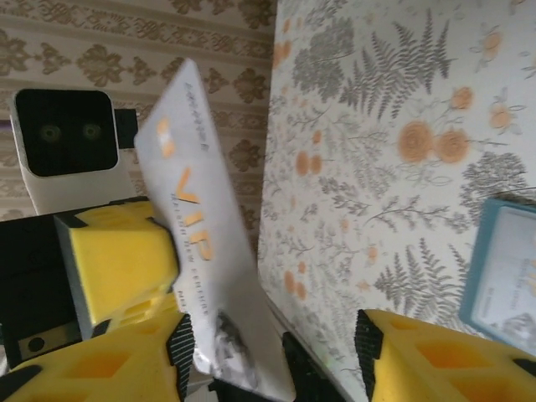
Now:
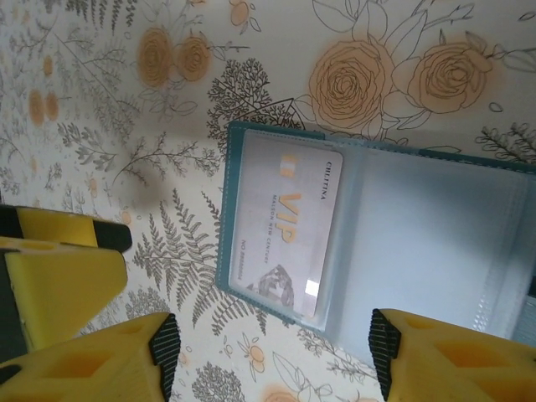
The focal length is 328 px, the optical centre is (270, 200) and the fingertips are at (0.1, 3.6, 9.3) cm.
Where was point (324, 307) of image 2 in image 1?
out of view
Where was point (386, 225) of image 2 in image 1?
out of view
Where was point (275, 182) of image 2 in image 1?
[528, 249]
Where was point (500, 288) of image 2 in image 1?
out of view
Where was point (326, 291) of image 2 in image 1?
out of view
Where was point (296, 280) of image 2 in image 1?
out of view
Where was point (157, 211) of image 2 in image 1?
[403, 252]
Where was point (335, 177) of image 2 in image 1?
out of view
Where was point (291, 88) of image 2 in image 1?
out of view
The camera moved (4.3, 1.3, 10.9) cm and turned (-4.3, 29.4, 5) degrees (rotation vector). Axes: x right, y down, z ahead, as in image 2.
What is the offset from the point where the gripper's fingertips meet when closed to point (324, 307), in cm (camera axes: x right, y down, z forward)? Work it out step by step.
Match in image 1: out of view, so can't triangulate
Depth by eye ~ 16.0 cm
Right of the camera = (x - centre x) * depth / focal length = (324 - 270) * 16.0 / 328 = 2.6 cm
Down from the camera = (y - centre y) * depth / focal length = (307 - 200) * 16.0 / 328 = 5.2 cm
From the fingertips = (right, down, depth) - fingertips = (2.6, 5.2, 16.0) - (0.1, 3.6, 9.3) = (2.5, 1.6, 6.7) cm
Would closing now pinch that exact spot? no
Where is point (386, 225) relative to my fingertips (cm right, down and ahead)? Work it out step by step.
Match in image 1: out of view, so can't triangulate
Depth by eye ~ 13.6 cm
Right of the camera = (x - centre x) * depth / focal length = (386 - 270) * 13.6 / 328 = 4.8 cm
Down from the camera = (y - centre y) * depth / focal length = (225 - 200) * 13.6 / 328 = 1.0 cm
From the fingertips = (right, down, depth) - fingertips = (4.8, 1.0, 13.6) - (0.1, 3.6, 9.3) = (4.7, -2.6, 4.3) cm
Would closing now pinch that exact spot? no
